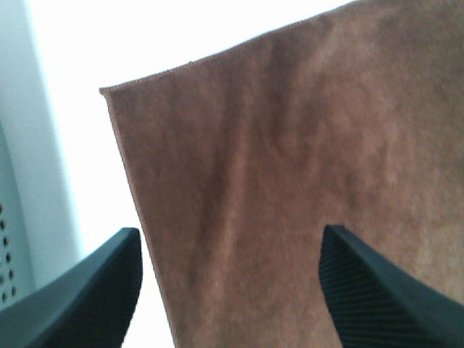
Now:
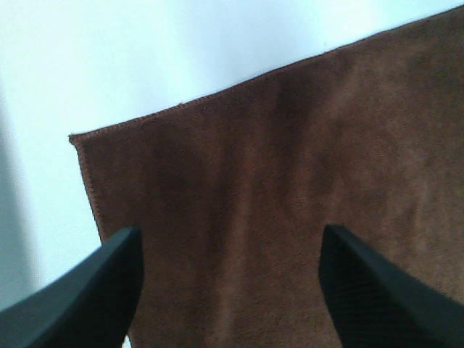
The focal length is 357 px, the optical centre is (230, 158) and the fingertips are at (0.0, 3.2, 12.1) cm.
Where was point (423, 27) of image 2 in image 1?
out of view
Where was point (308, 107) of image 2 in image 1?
[296, 62]
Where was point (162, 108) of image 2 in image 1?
[175, 66]
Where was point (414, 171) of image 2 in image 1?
[385, 115]
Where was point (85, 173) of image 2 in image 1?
[113, 118]
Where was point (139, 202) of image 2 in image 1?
[157, 142]
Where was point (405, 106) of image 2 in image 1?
[377, 61]
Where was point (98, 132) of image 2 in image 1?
[123, 85]
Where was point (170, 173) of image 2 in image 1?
[182, 118]
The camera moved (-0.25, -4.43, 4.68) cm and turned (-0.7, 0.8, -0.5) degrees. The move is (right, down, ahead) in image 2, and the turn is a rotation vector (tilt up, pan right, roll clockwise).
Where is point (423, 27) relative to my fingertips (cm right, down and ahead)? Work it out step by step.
In image 1: out of view, so can't triangulate
Depth by eye ≈ 23.8 cm
Right of the camera ≈ 12.7 cm
Down from the camera ≈ -8.6 cm
Offset = (right, down, depth) - fingertips = (12.7, -8.6, 23.8) - (0.0, 3.2, 12.1) = (12.7, -11.8, 11.7) cm
If I closed now, would that point be between the fingertips? no
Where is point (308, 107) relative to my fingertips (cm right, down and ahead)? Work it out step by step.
In image 1: (296, 62)
Lens distortion: small
Without the rotation = (296, 62) rotated by (0.7, -0.8, 0.5) degrees = (292, 58)
Parallax in y = 58 - 107 = -49 px
Pixels from centre = 58 - 158 = -100 px
Depth = (focal length * move down - pixels from centre * move ahead) / parallax = (357 * (-4.43) - (-100) * 4.68) / (-49) = (-1581.51 - (-468)) / (-49) = -1113.51 / (-49) = 22.7 cm
Right of the camera = (x - centre x) * depth / focal length = (308 - 230) * 22.7 / 357 = 5.0 cm
Down from the camera = (y - centre y) * depth / focal length = (107 - 158) * 22.7 / 357 = -3.2 cm
Offset = (right, down, depth) - fingertips = (5.0, -3.2, 22.7) - (0.0, 3.2, 12.1) = (5.0, -6.4, 10.6) cm
If I closed now, would that point be between the fingertips? no
